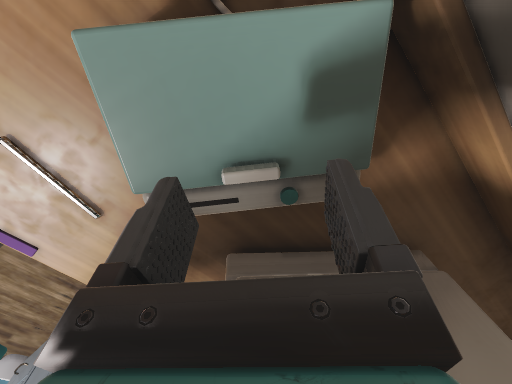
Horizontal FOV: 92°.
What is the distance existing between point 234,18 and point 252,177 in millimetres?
113

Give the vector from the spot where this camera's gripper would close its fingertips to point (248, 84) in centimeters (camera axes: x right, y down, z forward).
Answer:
(-0.5, -8.3, 5.3)

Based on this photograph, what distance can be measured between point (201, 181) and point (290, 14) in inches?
5.62

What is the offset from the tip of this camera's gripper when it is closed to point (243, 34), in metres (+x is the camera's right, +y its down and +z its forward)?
(-0.008, -0.110, 0.037)

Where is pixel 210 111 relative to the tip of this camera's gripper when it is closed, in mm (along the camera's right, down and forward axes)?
(-35, -65, 61)

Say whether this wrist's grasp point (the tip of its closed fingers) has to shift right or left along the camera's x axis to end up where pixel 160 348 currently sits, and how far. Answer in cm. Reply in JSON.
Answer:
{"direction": "left", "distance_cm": 2.2}

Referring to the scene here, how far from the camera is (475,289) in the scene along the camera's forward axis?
17.20 inches

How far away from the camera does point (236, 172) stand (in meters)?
0.206

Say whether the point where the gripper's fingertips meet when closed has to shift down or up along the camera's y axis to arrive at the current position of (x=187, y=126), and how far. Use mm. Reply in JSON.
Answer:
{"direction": "up", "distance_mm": 55}

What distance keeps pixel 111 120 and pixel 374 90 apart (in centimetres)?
20.6

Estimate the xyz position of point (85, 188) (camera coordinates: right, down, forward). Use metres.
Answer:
(-0.203, -0.004, 0.294)

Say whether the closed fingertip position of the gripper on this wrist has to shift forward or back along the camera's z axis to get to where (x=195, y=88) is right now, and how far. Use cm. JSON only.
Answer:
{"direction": "forward", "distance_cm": 5.2}

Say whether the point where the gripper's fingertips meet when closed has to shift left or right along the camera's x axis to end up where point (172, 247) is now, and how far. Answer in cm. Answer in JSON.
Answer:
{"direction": "left", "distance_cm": 3.7}

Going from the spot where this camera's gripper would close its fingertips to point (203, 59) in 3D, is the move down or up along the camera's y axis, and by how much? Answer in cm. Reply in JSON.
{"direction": "up", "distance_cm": 9.6}

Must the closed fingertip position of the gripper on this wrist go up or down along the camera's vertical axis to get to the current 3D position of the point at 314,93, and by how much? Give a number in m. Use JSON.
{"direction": "up", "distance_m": 0.079}

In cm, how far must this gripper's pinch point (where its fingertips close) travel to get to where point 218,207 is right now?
12.3

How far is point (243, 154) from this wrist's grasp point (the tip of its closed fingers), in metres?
0.088

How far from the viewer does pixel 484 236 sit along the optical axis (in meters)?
0.374

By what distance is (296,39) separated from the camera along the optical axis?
0.565 feet

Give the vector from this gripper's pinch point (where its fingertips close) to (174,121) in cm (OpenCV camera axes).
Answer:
(-6.4, -5.8, 6.3)
